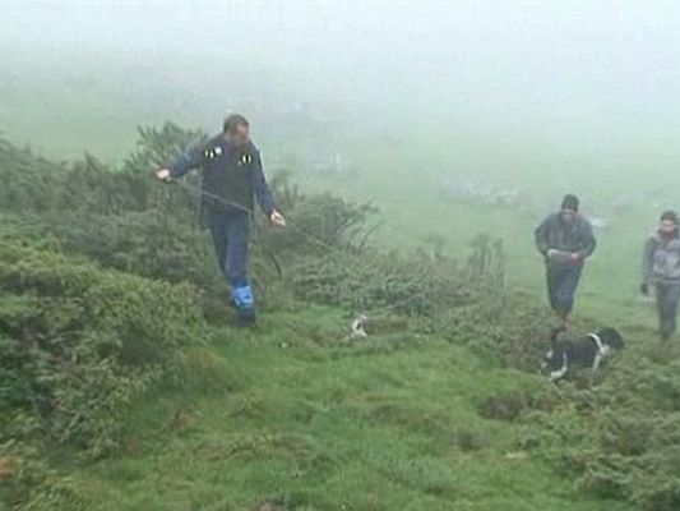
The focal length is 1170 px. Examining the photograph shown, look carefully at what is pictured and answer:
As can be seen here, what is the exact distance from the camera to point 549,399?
489 inches

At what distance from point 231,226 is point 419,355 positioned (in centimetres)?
262

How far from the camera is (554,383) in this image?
43.4 feet

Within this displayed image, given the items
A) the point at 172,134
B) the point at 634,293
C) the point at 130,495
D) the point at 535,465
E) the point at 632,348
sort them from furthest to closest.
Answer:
1. the point at 634,293
2. the point at 172,134
3. the point at 632,348
4. the point at 535,465
5. the point at 130,495

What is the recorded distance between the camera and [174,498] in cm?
871

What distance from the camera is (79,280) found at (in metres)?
10.7

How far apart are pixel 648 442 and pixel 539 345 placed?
4474 millimetres

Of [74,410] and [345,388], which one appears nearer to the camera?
[74,410]

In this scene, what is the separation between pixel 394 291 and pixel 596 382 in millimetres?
3502

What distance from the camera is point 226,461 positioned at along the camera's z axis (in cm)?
942

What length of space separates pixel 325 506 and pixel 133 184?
307 inches

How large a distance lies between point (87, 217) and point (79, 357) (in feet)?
14.1

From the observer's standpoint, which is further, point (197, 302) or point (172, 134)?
point (172, 134)

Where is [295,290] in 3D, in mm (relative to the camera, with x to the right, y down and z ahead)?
(-610, 480, 16032)

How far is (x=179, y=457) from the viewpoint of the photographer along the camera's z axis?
9424 mm

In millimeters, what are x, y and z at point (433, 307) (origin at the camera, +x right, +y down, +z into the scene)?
(1274, 707, 16045)

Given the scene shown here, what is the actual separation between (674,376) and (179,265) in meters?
5.47

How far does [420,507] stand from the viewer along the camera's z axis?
29.5 feet

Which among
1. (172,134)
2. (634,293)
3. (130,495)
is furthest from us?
(634,293)

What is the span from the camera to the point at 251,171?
1282cm

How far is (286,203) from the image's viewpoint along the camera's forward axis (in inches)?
805

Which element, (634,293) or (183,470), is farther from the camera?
(634,293)

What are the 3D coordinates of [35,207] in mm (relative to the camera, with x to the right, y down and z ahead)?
(-3985, -625, 15335)
